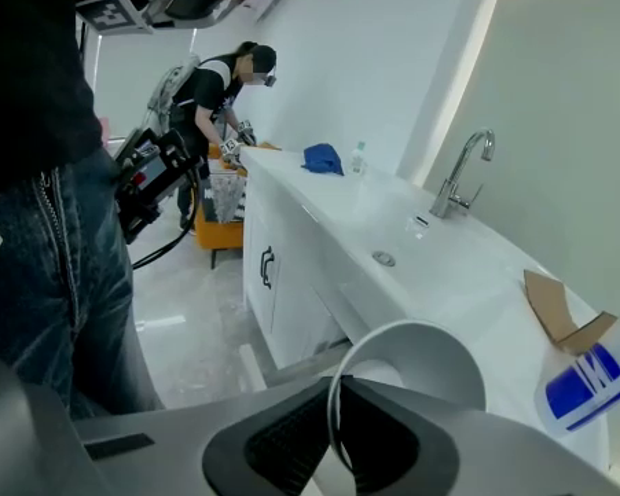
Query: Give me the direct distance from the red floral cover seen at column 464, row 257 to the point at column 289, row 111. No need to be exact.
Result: no red floral cover in view
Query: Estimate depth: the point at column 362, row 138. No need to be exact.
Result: 89 centimetres
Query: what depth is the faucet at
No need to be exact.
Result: 50 centimetres
